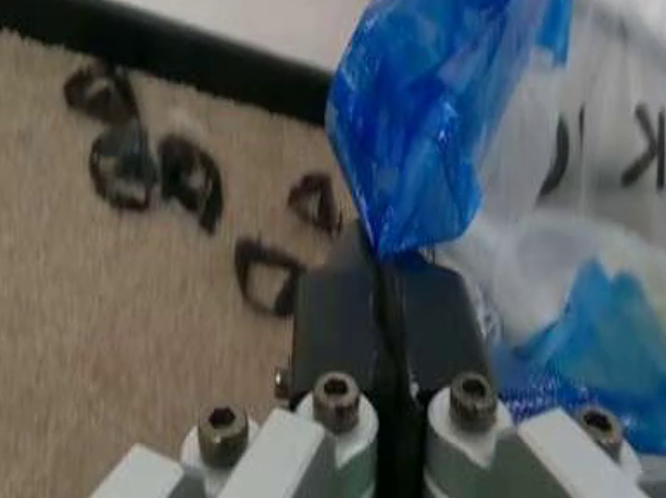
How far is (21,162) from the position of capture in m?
0.435

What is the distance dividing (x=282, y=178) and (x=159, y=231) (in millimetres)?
126

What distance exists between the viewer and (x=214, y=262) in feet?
1.505

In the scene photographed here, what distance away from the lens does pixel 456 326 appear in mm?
107

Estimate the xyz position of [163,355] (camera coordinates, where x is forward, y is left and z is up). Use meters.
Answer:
(0.408, 0.124, -0.059)

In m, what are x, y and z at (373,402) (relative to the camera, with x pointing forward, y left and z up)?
(0.097, -0.007, -0.020)

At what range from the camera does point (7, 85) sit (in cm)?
46.1

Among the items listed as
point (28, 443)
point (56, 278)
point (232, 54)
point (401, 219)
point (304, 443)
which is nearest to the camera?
point (304, 443)

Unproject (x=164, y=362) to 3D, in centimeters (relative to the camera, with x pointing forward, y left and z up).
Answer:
(40.7, 12.2, -6.2)

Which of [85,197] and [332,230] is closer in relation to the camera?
[85,197]

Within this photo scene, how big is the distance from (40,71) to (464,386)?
49.1 cm

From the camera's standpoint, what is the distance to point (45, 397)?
1.193ft

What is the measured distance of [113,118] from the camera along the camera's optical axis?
483 mm

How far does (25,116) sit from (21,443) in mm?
213

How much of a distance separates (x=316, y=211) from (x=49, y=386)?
0.253 metres

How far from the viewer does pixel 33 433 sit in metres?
0.352

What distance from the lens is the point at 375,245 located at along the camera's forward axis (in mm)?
123

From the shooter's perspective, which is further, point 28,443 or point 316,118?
point 316,118

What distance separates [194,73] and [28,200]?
0.564 feet

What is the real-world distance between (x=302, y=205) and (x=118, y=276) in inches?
6.86

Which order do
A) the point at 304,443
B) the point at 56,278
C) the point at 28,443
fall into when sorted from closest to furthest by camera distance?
the point at 304,443 < the point at 28,443 < the point at 56,278

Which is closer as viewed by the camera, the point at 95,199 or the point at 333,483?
the point at 333,483

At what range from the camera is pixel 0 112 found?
0.448 m
